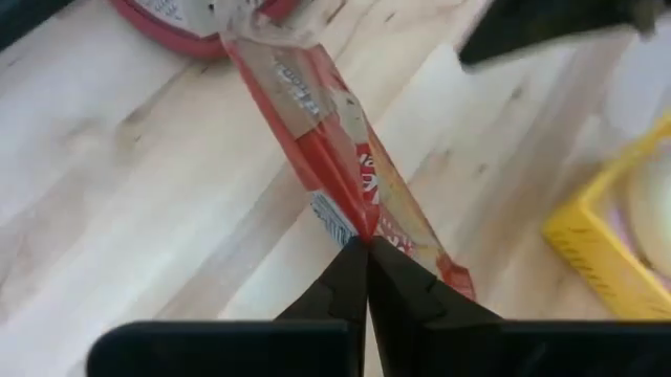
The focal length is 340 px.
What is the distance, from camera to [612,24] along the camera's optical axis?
15.0cm

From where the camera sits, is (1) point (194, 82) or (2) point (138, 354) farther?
(1) point (194, 82)

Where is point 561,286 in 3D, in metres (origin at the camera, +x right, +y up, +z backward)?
(0.151, -0.064, -0.228)

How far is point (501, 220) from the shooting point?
236mm

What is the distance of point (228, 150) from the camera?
226mm

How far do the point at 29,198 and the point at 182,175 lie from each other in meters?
0.09

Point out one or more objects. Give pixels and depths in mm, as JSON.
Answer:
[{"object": "red snack packet", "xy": [338, 158], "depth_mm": 100}]

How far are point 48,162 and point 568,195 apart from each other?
0.35m

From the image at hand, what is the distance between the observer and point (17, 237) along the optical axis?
19.4cm

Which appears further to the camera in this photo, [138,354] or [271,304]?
[271,304]

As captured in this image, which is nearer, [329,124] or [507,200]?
[329,124]

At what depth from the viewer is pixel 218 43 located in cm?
22.1

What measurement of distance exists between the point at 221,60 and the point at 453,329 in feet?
0.82

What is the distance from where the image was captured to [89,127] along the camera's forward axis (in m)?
0.22

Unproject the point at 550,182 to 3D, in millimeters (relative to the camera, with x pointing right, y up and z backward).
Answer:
(158, 7, -250)

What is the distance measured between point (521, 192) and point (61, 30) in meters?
0.34

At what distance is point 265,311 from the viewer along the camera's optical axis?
0.20 metres

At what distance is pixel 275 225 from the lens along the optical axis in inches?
8.49
